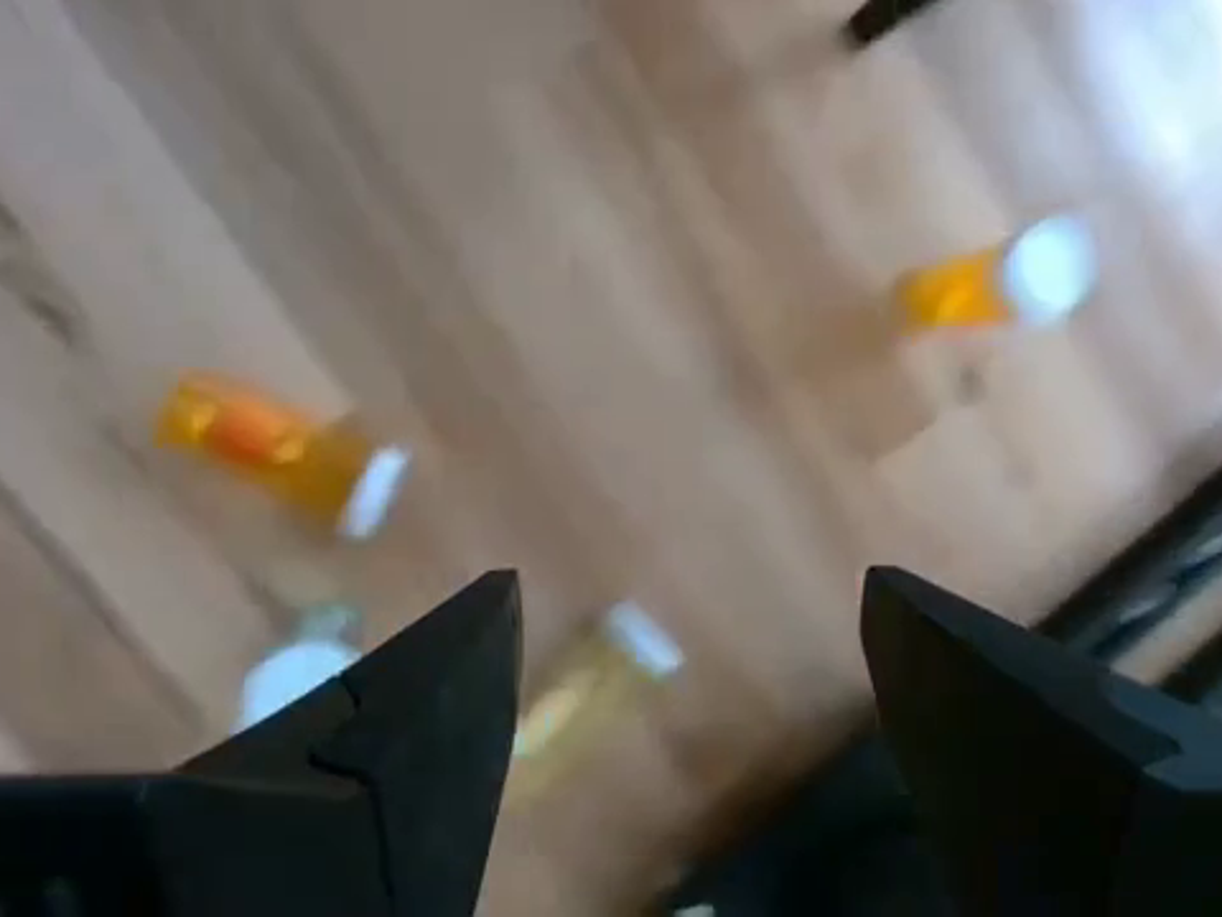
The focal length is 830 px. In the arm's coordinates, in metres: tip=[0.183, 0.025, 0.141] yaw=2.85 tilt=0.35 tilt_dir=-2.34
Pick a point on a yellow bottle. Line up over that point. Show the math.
Yellow bottle: at (319, 462)
Spot straight below the gripper: (574, 492)
Error right in the picture ≈ -0.078 m
Error up in the picture ≈ 0.011 m
Picture right, in the arm's axes = (cos(yaw), sin(yaw)) = (cos(2.85), sin(2.85)) = (-0.958, 0.287)
Picture up, in the arm's axes = (-sin(yaw), cos(yaw)) = (-0.287, -0.958)
Move = error right · picture right + error up · picture up = -0.078 · (-0.958, 0.287) + 0.011 · (-0.287, -0.958) = (0.072, -0.033) m
New position = tip + move = (0.183, 0.025) + (0.072, -0.033) = (0.255, -0.008) m
Distance to move = √(0.072² + (-0.033)²) = 0.079 m
Already lined up (within 0.02 m)? 0.079 ≥ 0.02, so no
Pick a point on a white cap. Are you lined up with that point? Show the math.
White cap: at (1050, 266)
Spot straight below the gripper: (574, 492)
Error right in the picture ≈ 0.124 m
Error up in the picture ≈ 0.066 m
Picture right, in the arm's axes = (cos(yaw), sin(yaw)) = (cos(2.85), sin(2.85)) = (-0.958, 0.287)
Picture up, in the arm's axes = (-sin(yaw), cos(yaw)) = (-0.287, -0.958)
Move = error right · picture right + error up · picture up = 0.124 · (-0.958, 0.287) + 0.066 · (-0.287, -0.958) = (-0.138, -0.028) m
New position = tip + move = (0.183, 0.025) + (-0.138, -0.028) = (0.045, -0.003) m
Distance to move = √((-0.138)² + (-0.028)²) = 0.141 m
Lined up (within 0.02 m)? 0.141 ≥ 0.02, so no
